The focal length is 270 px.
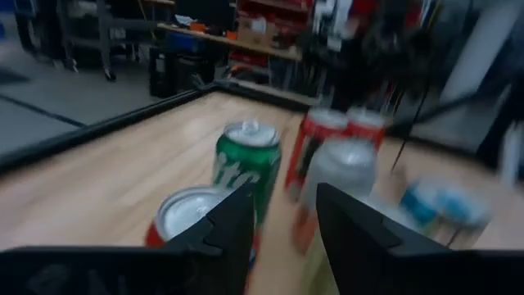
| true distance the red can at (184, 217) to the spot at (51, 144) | 13.6 inches |
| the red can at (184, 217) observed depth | 5.9 inches |
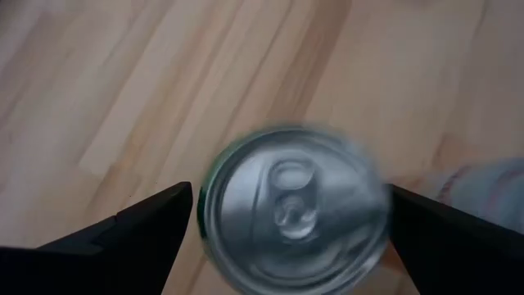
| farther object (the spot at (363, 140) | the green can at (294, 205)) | the spot at (363, 140) |
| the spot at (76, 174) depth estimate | 7.8 inches |
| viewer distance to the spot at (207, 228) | 3.2 inches |
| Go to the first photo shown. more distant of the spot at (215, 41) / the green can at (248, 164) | the spot at (215, 41) |
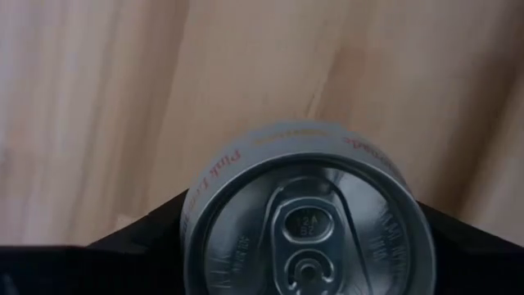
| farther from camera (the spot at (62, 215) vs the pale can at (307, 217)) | the spot at (62, 215) |
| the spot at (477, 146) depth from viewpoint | 7.7 inches |
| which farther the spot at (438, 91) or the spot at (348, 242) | the spot at (438, 91) |
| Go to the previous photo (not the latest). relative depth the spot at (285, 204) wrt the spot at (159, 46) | -5.7 inches |
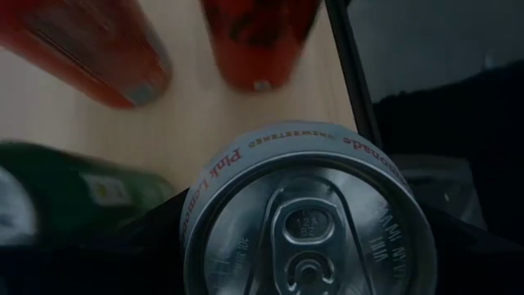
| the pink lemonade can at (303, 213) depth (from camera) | 2.6 inches |
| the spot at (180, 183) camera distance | 7.6 inches |
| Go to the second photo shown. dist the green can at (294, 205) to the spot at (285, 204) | 0.1 inches |
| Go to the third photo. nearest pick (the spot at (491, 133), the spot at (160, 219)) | the spot at (160, 219) |
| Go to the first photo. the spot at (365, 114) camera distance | 15.2 inches |
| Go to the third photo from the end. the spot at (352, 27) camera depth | 9.2 inches |
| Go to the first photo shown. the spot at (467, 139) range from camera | 27.6 inches |
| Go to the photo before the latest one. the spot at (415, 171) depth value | 7.8 inches |
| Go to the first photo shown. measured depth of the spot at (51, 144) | 14.7 inches |
